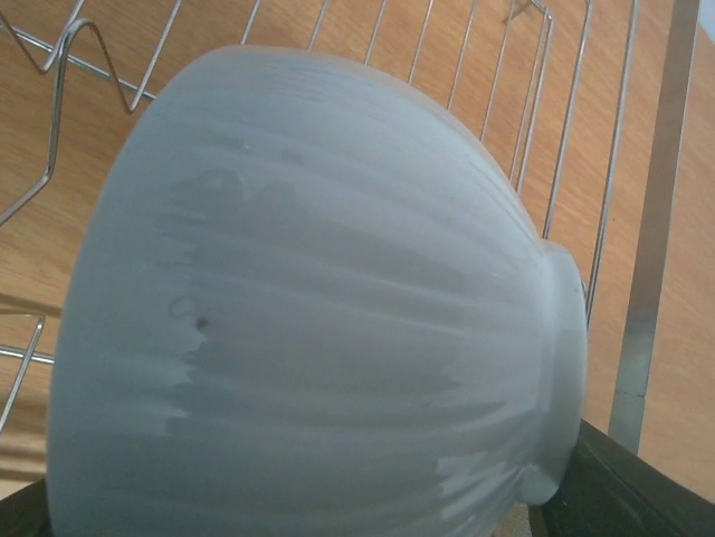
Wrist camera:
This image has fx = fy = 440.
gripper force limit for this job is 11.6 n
Who's farther from the camera here, the spot at (618, 62) or the spot at (231, 119)? Answer: The spot at (618, 62)
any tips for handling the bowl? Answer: grip it gently, it could chip
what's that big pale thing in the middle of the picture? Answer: it's a bowl with a ribbed outside, tipped on its side.
Which of the spot at (393, 402) and the spot at (439, 46) is at the front, depth-wise? Answer: The spot at (393, 402)
does the camera sit more than 20 cm from the pale grey-green ribbed bowl at (325, 314)
Return a boolean. Answer: False
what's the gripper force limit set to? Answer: the gripper force limit is 11.6 n.
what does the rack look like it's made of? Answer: it looks like it's made of shiny metal wire.
